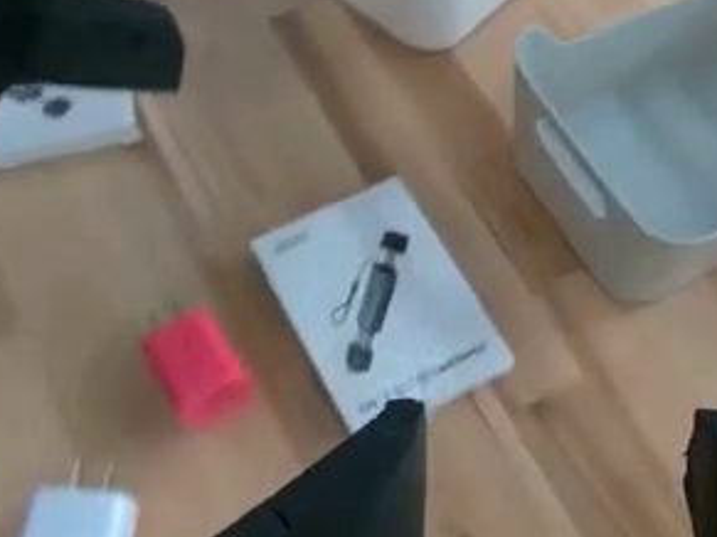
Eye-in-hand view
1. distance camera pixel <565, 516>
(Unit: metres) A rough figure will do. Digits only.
0.35
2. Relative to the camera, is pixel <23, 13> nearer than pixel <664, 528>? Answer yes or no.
Yes.
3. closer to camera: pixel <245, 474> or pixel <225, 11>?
pixel <245, 474>
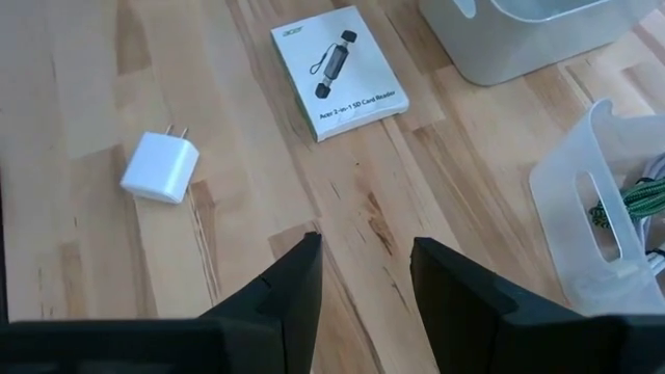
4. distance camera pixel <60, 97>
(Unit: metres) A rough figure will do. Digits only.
0.29
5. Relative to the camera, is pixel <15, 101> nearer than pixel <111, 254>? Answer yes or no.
No.
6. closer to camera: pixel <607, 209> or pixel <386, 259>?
pixel <607, 209>
